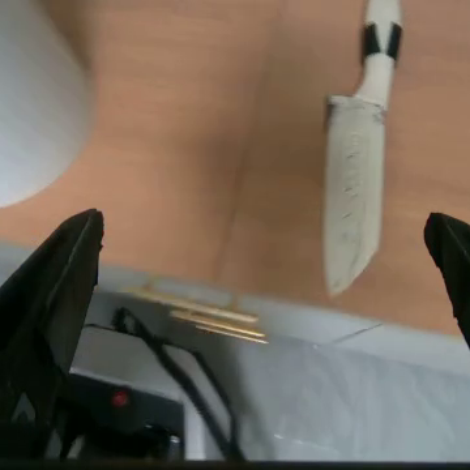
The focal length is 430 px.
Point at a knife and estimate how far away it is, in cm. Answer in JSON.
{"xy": [359, 195], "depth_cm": 33.8}
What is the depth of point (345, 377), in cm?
102.9
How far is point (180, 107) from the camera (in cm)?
38.9
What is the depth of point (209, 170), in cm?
36.8
